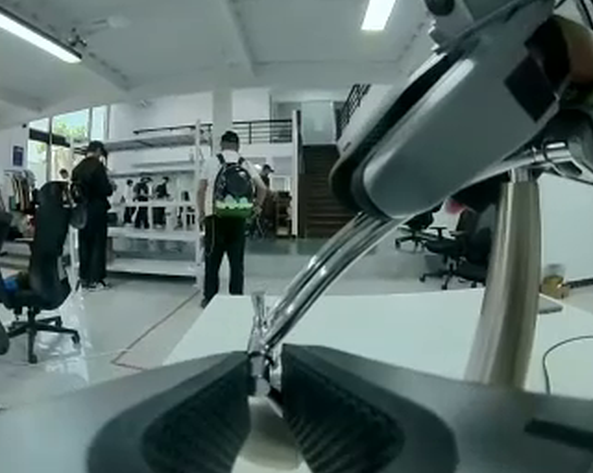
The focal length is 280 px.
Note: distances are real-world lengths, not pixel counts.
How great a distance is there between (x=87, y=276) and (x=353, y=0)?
4120 mm

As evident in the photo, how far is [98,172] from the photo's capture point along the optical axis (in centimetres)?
257.6

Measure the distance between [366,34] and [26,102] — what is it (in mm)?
5028

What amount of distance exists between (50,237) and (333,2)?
3.081 metres

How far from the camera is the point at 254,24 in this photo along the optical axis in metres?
2.447

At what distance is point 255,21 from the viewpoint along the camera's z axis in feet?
7.794

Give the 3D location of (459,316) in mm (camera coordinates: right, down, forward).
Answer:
(372, 187, 595)

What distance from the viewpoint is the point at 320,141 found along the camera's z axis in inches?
196.66

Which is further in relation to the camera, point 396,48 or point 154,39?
point 396,48

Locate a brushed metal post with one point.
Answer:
(507, 272)

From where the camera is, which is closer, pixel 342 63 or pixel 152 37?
pixel 152 37

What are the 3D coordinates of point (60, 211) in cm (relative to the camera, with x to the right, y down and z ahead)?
(-152.4, -13.5, 144.0)

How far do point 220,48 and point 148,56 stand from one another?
0.928 meters

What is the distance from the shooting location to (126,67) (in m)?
2.894

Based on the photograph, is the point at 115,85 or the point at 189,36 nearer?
the point at 189,36

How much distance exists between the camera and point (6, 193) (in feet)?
12.222

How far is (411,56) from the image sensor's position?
9.777 ft

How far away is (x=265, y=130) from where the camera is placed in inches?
190.79
